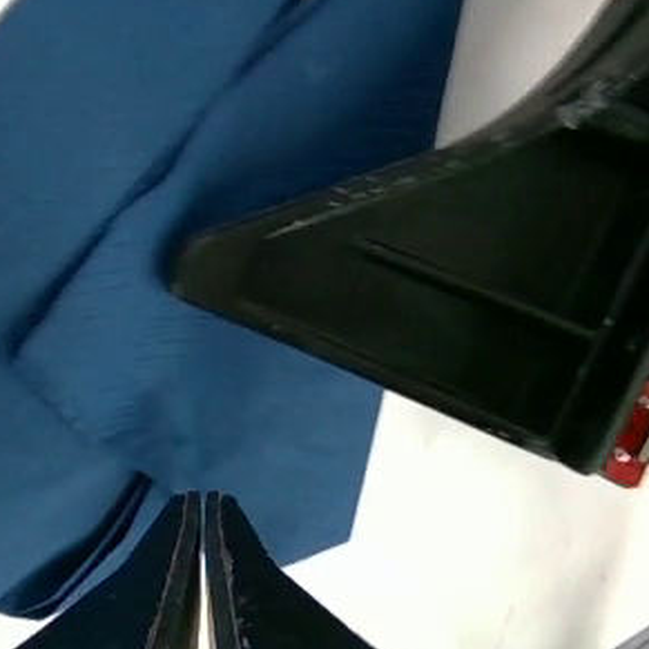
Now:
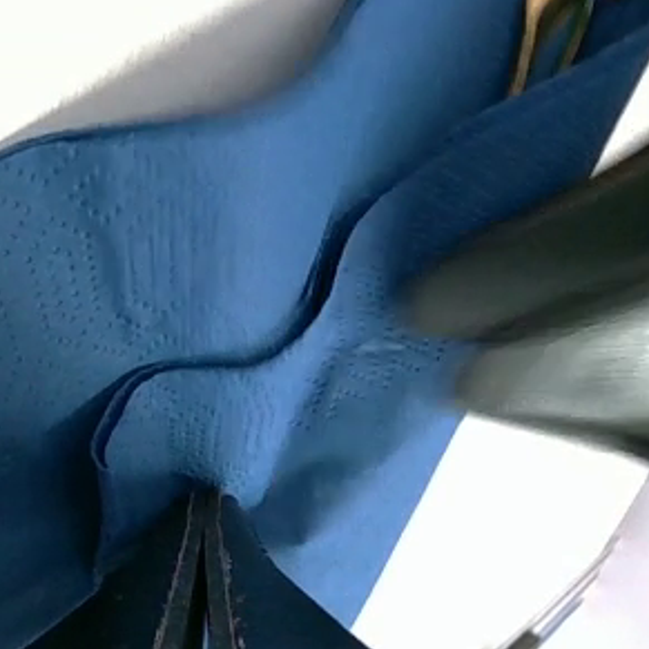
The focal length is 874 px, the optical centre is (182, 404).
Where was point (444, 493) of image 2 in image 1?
[437, 467]
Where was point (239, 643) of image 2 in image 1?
on the gripper
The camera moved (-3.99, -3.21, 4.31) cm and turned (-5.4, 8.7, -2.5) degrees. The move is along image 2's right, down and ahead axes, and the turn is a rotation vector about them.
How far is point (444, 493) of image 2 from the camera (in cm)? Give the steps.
In image 1: (437, 467)
Lens distortion: small
With the camera's turn undone = (437, 467) rotated by (5.4, -8.7, 2.5) degrees = (296, 392)
Disparity in x = 296 - 444 = -148 px
Pixels from centre = 296 - 182 = 114 px
Depth = (focal length × move right - pixels from centre × move ahead) / disparity = (874 × (-3.99) - 114 × 4.31) / (-148) = (-3487.26 - 491.34) / (-148) = -3978.6 / (-148) = 26.9 cm
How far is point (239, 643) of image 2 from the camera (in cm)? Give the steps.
In image 1: it moves with the camera, so can't triangulate
Depth ≈ 8.4 cm
